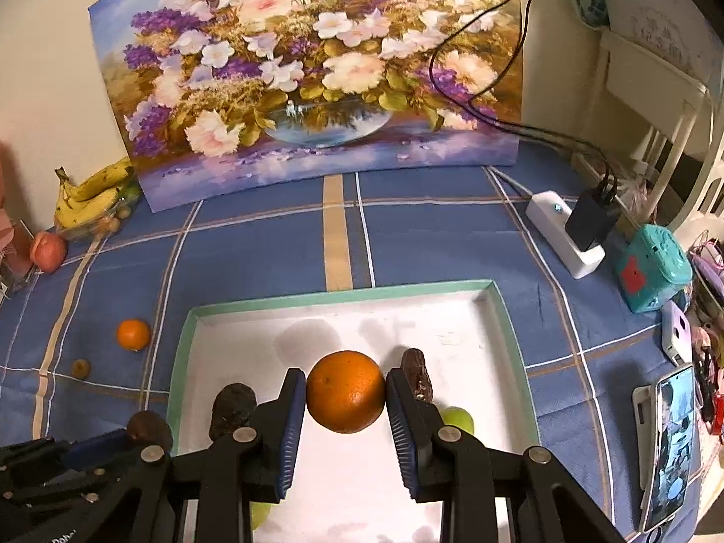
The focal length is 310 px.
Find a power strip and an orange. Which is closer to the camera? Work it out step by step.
Power strip: pixel (547, 211), depth: about 30.1 cm
Orange: pixel (345, 382), depth: about 11.6 cm
Depths: 11.6 < 30.1
Answer: orange
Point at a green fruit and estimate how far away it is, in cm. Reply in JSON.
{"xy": [453, 416], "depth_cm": 19.4}
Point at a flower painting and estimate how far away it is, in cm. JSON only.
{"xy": [267, 68], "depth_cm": 29.5}
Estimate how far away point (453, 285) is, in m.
0.261
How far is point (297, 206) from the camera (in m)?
0.376
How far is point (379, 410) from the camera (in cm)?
11.9
